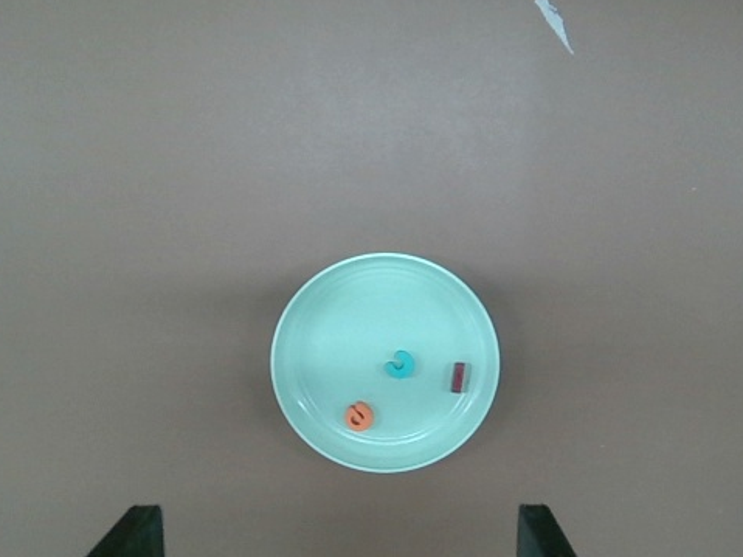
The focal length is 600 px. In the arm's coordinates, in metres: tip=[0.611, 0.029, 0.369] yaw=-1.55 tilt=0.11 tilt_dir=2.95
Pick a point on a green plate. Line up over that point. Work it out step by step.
Green plate: at (377, 306)
Going straight down, the gripper lands at: (378, 278)
Gap right in the picture ≈ -0.001 m
Gap up in the picture ≈ -0.025 m
Picture right, in the arm's axes = (cos(yaw), sin(yaw)) = (cos(-1.55), sin(-1.55)) = (0.021, -1.000)
Picture up, in the arm's axes = (-sin(yaw), cos(yaw)) = (1.000, 0.021)
Move = gap right × picture right + gap up × picture up = -0.001 × (0.021, -1.000) + (-0.025) × (1.000, 0.021) = (-0.025, 0.000) m
New position = tip + move = (0.611, 0.029) + (-0.025, 0.000) = (0.586, 0.029) m
Distance to move = √((-0.025)² + 0.000²) = 0.025 m
Lined up already (within 0.02 m)? 0.025 ≥ 0.02, so no
